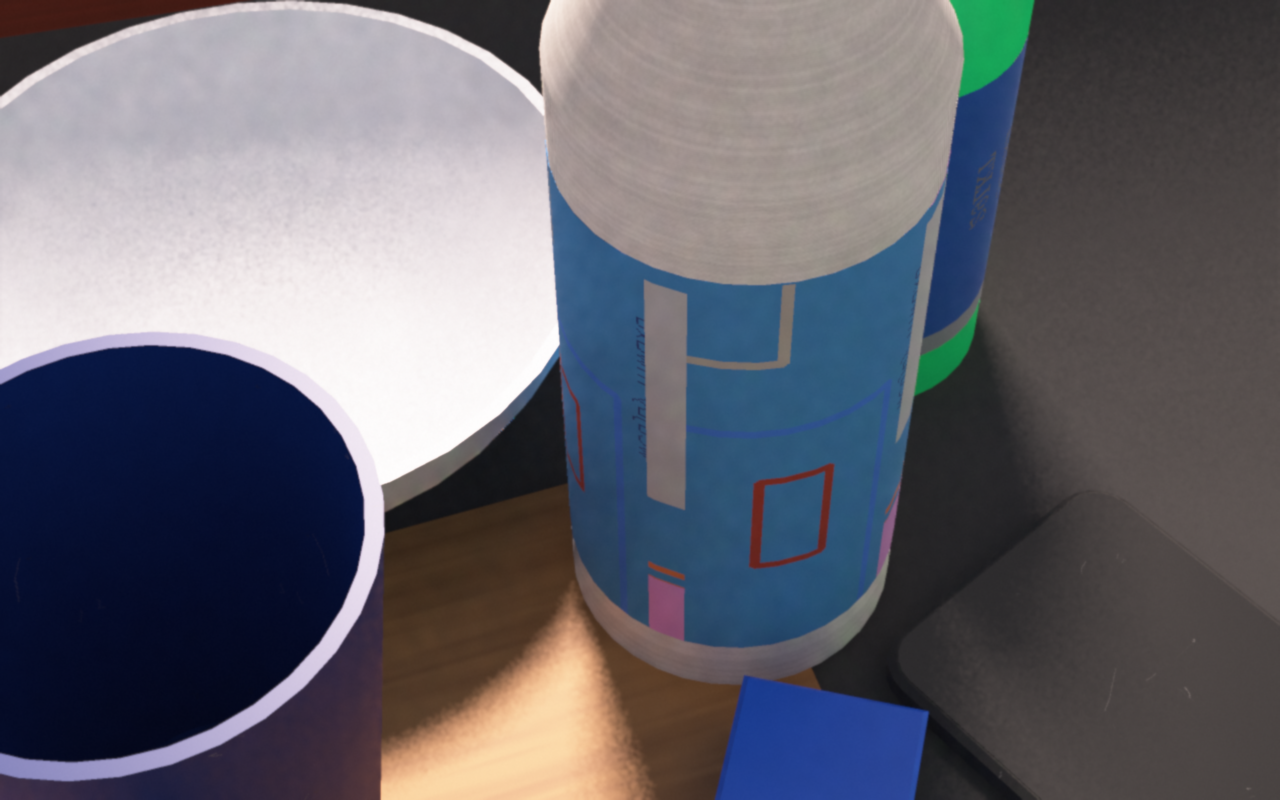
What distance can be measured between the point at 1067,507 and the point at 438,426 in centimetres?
14.2

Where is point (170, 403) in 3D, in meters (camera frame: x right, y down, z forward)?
(-0.082, 0.001, 0.357)

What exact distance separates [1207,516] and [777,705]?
4.73 inches

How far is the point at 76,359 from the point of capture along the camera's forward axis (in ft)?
1.14

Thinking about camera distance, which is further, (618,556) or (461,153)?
(461,153)

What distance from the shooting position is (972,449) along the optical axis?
47.2cm

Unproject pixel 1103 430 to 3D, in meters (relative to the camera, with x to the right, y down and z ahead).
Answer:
(0.108, 0.007, 0.475)

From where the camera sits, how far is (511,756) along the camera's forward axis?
42.1cm

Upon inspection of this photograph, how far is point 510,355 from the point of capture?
46.5 centimetres

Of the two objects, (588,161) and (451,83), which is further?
(451,83)

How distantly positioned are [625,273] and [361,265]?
17.4cm

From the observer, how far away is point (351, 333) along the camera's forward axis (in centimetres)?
48.7

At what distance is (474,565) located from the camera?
45.0cm

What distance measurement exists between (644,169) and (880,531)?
125 mm

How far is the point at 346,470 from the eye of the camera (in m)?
0.34

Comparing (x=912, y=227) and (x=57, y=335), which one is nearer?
(x=912, y=227)

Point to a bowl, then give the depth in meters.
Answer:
(294, 213), 0.507 meters

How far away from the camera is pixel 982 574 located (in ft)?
1.45
